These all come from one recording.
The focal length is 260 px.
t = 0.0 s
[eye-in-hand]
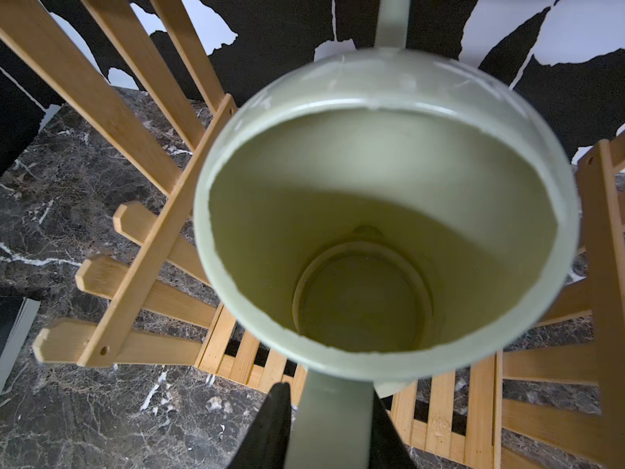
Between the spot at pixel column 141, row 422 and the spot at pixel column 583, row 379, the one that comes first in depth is the spot at pixel column 583, row 379.
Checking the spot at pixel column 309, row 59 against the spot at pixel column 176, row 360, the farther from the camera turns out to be the spot at pixel column 309, row 59.
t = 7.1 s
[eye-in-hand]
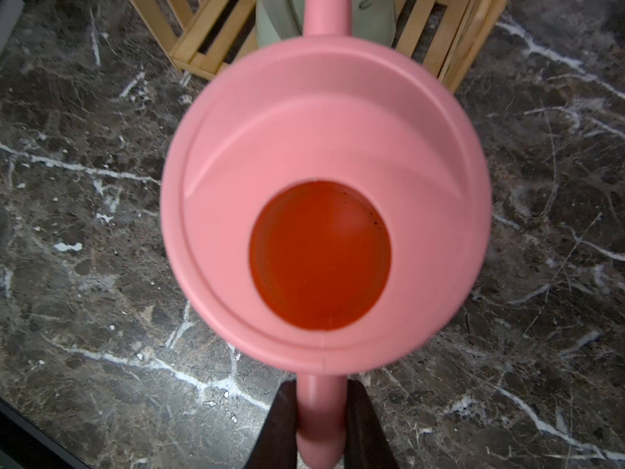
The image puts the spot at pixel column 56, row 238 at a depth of two hundred eighty-four millimetres.
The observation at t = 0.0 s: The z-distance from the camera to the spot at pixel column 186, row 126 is two hundred millimetres.
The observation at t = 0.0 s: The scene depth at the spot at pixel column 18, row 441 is two hundred eighty millimetres.
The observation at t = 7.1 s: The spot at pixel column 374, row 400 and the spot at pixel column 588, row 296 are two hundred eighteen millimetres apart.
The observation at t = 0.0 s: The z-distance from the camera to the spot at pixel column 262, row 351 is two hundred sixty-nine millimetres.
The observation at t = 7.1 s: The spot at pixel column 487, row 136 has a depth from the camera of two hundred seventy-eight millimetres.
